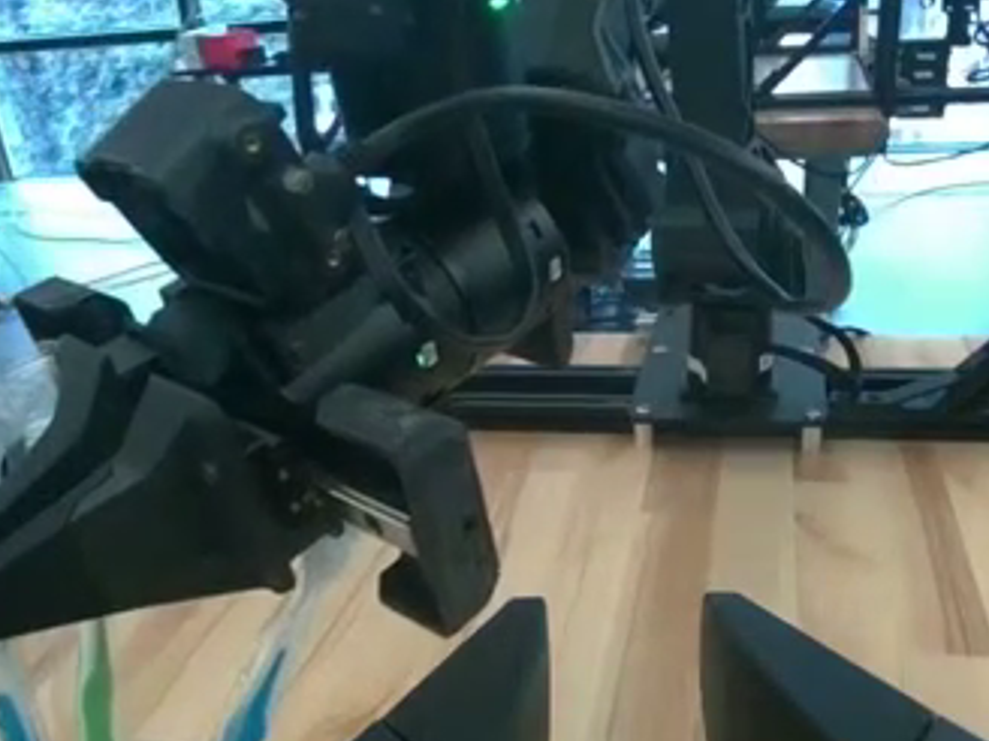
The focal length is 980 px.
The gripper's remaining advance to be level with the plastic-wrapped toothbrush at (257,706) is 15 cm.
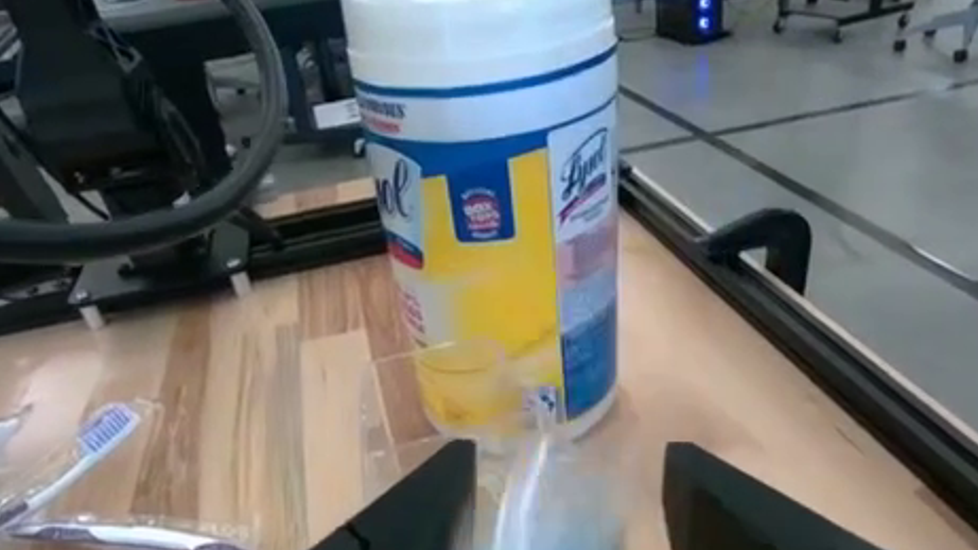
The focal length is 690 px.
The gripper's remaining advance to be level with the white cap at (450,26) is 16 cm.
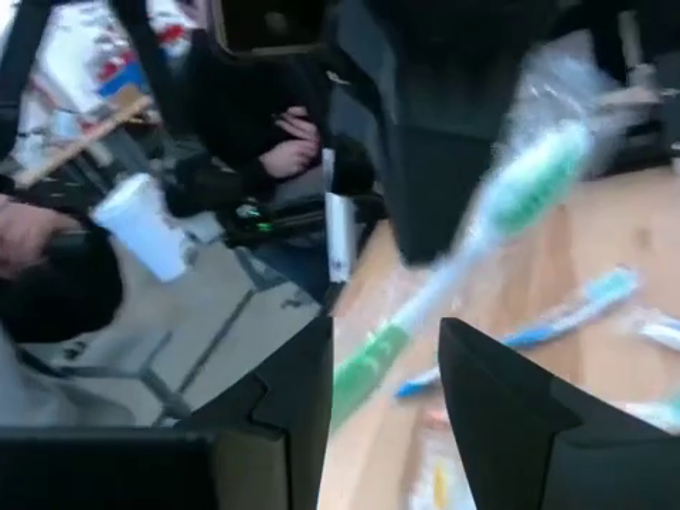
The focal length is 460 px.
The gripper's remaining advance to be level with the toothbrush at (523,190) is 2 cm.
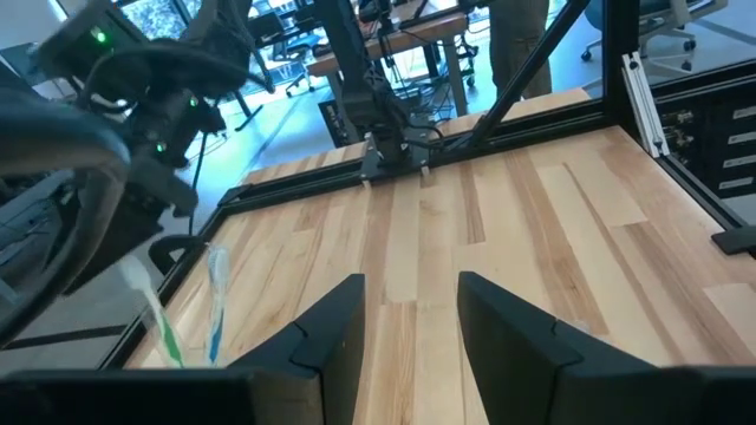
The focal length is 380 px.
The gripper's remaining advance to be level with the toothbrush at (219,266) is 21 cm.
